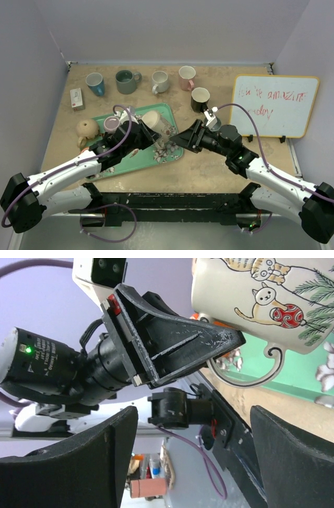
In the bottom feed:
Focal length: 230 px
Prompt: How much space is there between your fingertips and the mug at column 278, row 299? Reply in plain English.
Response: The gap between the jaw tips and the mug at column 278, row 299 is about 10.3 cm.

